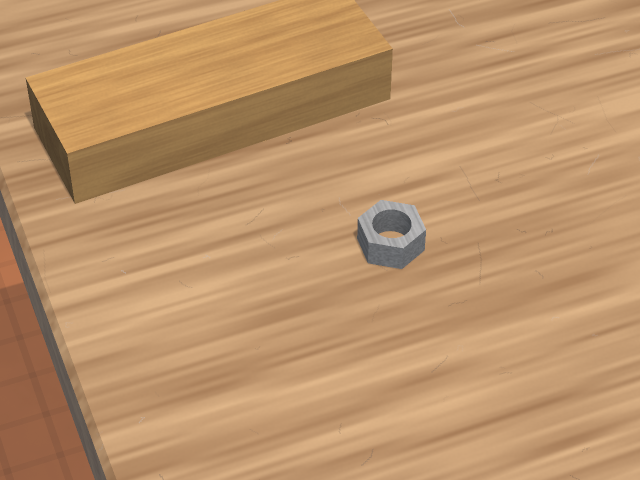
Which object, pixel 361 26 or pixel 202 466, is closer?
pixel 202 466

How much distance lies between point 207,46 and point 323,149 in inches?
1.74

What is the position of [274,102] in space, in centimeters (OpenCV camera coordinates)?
(-1.3, -3.9, 45.5)

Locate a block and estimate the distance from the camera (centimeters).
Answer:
(207,91), 44.9 centimeters

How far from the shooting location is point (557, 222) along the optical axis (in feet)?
1.451

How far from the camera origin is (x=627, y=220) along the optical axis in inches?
17.44

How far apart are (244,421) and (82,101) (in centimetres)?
10.7

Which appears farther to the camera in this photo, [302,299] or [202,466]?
[302,299]

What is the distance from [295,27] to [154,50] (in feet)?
0.135

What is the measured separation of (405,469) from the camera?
387 mm

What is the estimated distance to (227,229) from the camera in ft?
1.444

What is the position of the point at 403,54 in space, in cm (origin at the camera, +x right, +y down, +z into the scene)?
(2.5, -5.6, 48.9)

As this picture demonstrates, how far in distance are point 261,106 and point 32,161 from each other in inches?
2.62

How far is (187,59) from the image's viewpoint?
458 mm

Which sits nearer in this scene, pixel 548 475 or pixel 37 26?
pixel 548 475

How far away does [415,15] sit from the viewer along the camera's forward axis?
0.502 meters

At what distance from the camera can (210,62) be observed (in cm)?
45.7

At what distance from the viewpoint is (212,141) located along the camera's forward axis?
454 mm
